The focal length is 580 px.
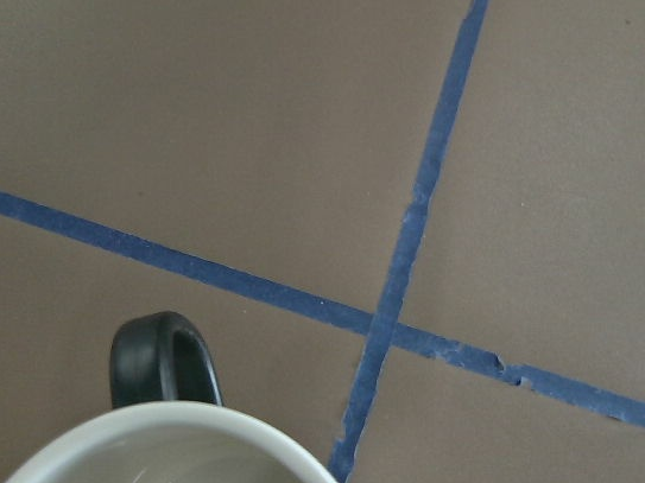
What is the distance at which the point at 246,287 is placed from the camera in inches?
9.68

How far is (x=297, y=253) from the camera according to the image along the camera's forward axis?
0.248m

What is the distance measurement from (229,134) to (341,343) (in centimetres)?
10.7

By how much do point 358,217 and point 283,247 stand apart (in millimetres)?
35

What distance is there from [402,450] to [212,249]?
0.114 meters

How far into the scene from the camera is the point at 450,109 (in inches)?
10.50

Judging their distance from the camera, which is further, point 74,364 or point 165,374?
point 74,364

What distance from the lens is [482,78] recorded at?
27.2 cm

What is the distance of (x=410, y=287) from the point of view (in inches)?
9.59

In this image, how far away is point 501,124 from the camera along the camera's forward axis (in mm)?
265

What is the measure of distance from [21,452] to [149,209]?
0.110 m

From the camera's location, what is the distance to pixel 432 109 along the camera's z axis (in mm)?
267

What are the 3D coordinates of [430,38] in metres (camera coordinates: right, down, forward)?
(0.052, -0.098, 0.279)

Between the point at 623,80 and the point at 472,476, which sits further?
the point at 623,80

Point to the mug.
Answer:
(179, 482)

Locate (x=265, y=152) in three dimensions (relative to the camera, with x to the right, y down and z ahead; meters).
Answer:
(-0.025, -0.040, 0.264)

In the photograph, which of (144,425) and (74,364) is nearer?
(144,425)

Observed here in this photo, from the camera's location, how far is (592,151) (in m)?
0.259
